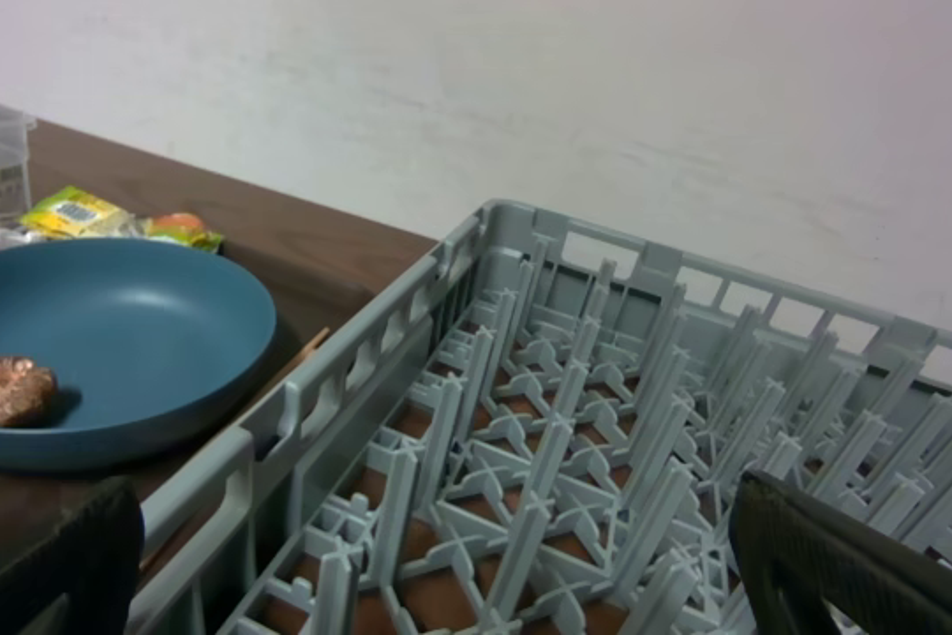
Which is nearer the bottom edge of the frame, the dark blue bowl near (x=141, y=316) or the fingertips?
The fingertips.
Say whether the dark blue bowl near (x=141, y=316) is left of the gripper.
Yes.
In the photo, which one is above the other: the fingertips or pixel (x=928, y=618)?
The fingertips.
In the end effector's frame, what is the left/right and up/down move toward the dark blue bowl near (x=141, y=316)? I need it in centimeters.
left 21.3 / down 9.7
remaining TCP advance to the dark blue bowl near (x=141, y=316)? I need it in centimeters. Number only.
29.2
